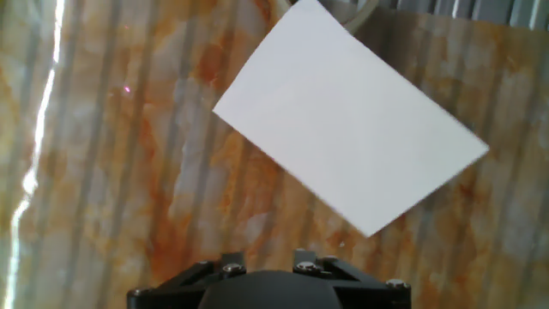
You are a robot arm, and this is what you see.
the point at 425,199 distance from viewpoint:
407 millimetres
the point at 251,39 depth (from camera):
398 millimetres
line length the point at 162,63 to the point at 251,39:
95 millimetres
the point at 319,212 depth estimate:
408 millimetres
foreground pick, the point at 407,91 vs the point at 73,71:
the point at 407,91
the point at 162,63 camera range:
401 millimetres
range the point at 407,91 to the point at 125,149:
285 millimetres
